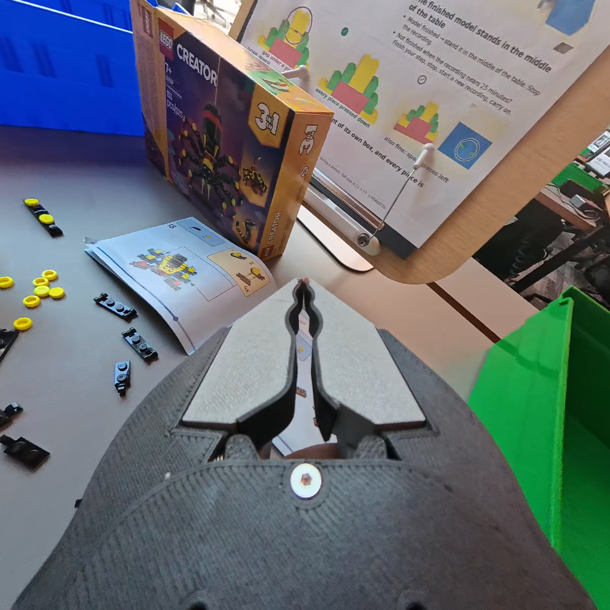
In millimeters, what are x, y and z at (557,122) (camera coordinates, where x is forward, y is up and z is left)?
(185, 132, -183)

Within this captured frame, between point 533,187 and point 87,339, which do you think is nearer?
point 87,339

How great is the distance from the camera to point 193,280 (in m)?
0.205

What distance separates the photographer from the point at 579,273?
272.3 cm

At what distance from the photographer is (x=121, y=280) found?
20.5 cm

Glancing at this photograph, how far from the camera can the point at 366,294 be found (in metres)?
0.299

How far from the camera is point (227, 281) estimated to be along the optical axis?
21.7cm

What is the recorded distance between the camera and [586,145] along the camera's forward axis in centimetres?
18.3

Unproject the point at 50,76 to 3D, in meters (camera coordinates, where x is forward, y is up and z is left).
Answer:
(0.248, 0.221, 0.246)

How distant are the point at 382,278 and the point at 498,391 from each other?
16.8cm

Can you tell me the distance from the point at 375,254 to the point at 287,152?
11.7 centimetres

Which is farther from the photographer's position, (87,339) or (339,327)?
(87,339)

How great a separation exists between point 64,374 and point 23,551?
82mm

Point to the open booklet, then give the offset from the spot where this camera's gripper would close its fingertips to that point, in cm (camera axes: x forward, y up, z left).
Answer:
[171, 274], offset (5.2, 1.1, 10.6)

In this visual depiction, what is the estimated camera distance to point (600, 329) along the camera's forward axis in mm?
248

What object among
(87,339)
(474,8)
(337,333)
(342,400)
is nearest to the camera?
(342,400)

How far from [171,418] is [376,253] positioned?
219mm

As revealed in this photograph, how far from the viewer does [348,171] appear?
0.244 m
